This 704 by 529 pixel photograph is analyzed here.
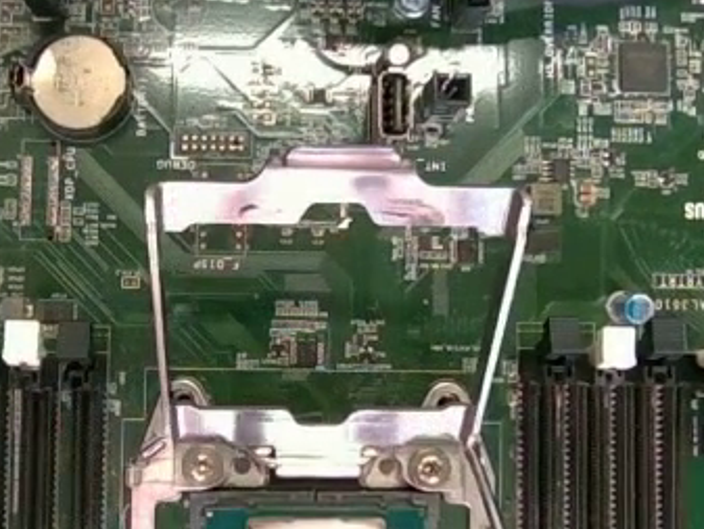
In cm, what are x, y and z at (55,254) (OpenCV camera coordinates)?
(-6.3, -0.2, 17.0)

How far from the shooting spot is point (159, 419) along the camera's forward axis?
167 millimetres

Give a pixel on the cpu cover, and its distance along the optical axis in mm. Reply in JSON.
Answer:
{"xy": [303, 191], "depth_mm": 174}

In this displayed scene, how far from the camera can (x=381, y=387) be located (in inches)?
6.94

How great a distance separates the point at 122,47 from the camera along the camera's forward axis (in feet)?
0.57

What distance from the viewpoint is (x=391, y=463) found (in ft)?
0.53

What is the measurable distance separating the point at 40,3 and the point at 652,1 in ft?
0.44

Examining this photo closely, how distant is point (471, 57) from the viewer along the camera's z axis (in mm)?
185

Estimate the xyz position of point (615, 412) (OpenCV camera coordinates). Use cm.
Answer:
(5.4, 3.1, 17.7)

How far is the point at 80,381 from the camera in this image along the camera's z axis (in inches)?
6.29

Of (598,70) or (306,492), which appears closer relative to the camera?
(306,492)

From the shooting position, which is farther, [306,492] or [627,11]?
[627,11]

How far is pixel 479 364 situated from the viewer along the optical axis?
0.586ft

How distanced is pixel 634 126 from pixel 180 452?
120mm

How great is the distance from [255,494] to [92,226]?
0.07 meters

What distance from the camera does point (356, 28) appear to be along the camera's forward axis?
18.3 cm

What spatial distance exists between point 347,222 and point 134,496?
0.237 ft

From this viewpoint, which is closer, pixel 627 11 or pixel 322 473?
pixel 322 473
